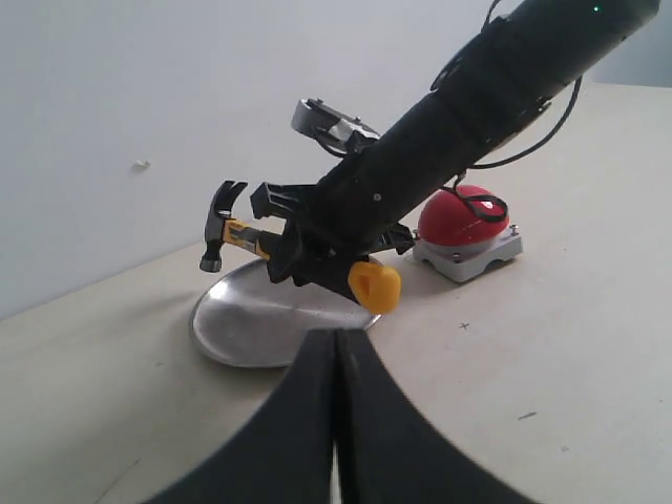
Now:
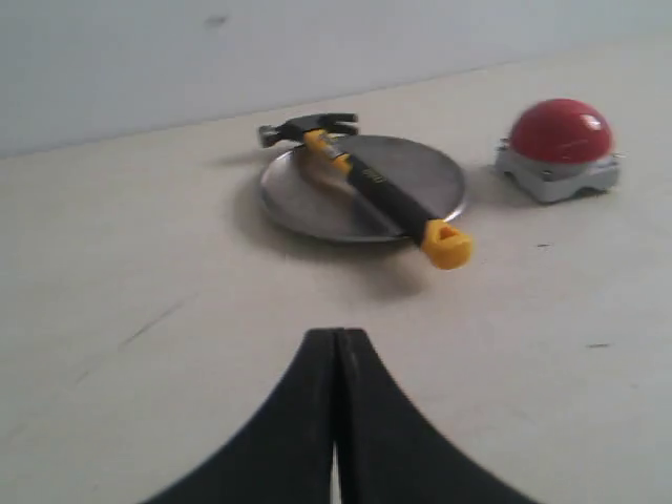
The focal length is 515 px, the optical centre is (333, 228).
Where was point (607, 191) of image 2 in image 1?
[515, 260]
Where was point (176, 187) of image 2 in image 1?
[109, 345]
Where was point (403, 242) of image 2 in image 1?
hidden
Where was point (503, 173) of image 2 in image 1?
[421, 261]
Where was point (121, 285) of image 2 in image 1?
[58, 468]
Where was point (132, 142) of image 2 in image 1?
[59, 307]
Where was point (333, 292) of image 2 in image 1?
hidden
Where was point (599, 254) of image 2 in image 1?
[519, 322]
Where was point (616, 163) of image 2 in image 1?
[517, 233]
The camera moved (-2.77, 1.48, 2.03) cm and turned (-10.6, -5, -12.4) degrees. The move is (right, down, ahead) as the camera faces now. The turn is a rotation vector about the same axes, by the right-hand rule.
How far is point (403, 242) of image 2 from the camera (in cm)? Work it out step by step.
Match in image 1: hidden, so can't triangulate
Estimated depth ≈ 44.0 cm
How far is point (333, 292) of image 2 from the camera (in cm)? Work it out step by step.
Match in image 1: hidden, so can't triangulate
Estimated depth ≈ 39.1 cm
